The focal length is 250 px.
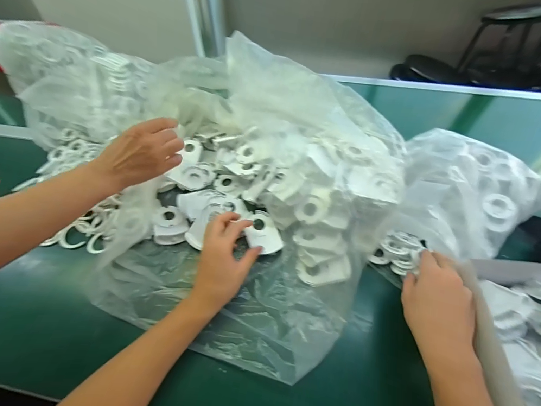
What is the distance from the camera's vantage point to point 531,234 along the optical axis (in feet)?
1.489

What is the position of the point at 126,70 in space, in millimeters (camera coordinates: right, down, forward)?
(-356, -326, 609)

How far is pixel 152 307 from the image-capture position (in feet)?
1.206

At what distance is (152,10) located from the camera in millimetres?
1714

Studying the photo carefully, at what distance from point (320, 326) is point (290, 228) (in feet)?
0.526

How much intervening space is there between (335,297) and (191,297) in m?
0.214

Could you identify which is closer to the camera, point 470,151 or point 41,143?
point 470,151

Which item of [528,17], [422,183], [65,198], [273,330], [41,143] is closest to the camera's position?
[65,198]

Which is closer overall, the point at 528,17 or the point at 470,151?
the point at 470,151

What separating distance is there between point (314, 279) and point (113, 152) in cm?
34.9

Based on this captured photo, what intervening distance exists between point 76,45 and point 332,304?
0.946 m

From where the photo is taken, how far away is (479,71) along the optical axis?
1325 millimetres

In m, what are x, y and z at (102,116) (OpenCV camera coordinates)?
(-0.382, -0.197, 0.561)

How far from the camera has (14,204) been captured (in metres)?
0.249

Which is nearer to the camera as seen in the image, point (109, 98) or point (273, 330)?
point (273, 330)

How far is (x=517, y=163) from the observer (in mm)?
423

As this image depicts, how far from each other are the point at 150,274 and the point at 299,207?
0.272 metres

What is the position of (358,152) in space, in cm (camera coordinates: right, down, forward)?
(16.1, -9.2, 44.9)

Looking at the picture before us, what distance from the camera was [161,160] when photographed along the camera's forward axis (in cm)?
36.3

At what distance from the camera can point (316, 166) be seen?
410mm

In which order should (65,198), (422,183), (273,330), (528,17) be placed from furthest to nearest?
(528,17)
(422,183)
(273,330)
(65,198)

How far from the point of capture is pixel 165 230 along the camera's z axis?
439mm

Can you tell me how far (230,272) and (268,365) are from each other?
0.412 ft
